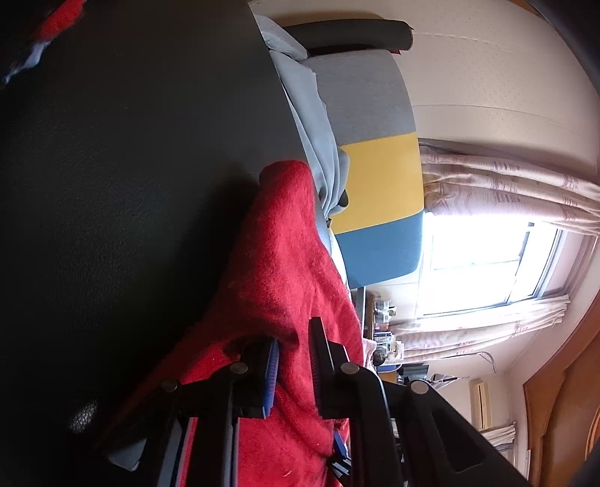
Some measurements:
Between point (362, 150) and point (218, 105), the nearer to the camera turns out to be point (218, 105).
Point (315, 332) and point (464, 271) sit about 184.9 cm from each other.
Point (448, 349) sits 159.5 cm from the camera.
From point (344, 163) to point (218, 105) it is 70.2 cm.
The estimated distance from point (448, 349) to point (466, 223) is 113.5 cm.
Seen from the camera, point (466, 223) lies at a depth of 117.1 cm.
When point (344, 163) and point (464, 271) are compared by camera distance, the farther is point (464, 271).
